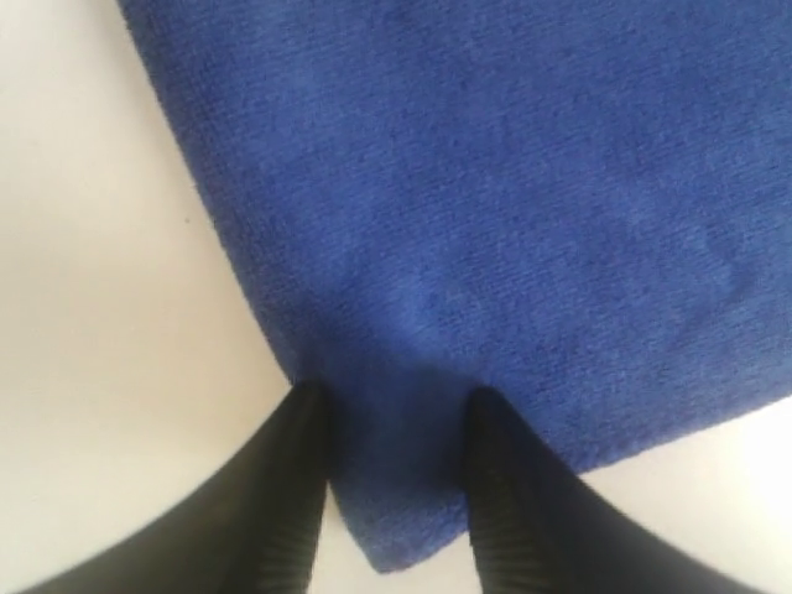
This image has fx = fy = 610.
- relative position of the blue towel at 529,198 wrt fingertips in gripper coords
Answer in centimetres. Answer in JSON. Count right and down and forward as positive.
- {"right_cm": 2.6, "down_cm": -4.5, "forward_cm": 1.0}
